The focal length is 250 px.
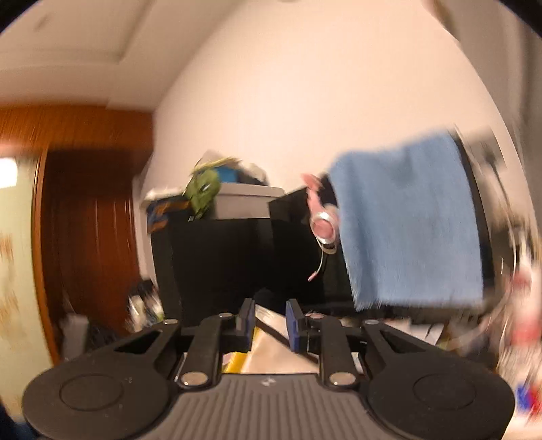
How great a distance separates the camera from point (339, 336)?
0.261ft

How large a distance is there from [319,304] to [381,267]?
0.22 metres

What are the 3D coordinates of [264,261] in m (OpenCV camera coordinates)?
(-0.018, 0.050, 0.801)

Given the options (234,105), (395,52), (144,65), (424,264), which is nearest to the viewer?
(424,264)

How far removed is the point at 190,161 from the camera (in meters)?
1.42

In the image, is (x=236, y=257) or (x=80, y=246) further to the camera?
(x=80, y=246)

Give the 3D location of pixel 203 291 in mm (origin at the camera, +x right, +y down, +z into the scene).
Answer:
(-182, 122, 661)

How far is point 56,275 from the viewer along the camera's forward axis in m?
1.68

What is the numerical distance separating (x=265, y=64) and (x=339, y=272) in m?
0.99

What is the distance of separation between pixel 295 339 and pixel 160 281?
2.293ft

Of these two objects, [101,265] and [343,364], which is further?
[101,265]

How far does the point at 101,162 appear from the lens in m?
1.83

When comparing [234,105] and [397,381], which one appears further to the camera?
[234,105]

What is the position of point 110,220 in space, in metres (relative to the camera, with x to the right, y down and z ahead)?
(-1.568, -0.249, 2.118)

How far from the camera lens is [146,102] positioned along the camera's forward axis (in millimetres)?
1833

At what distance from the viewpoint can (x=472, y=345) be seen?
31.6cm

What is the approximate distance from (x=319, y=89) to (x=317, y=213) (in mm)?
522

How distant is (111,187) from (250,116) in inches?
73.64

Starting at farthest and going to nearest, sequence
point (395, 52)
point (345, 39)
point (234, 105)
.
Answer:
point (234, 105) → point (345, 39) → point (395, 52)

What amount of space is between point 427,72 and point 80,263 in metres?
2.71

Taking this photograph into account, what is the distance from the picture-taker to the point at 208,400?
4.9cm

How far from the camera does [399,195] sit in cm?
49.9

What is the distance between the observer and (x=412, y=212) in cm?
48.3
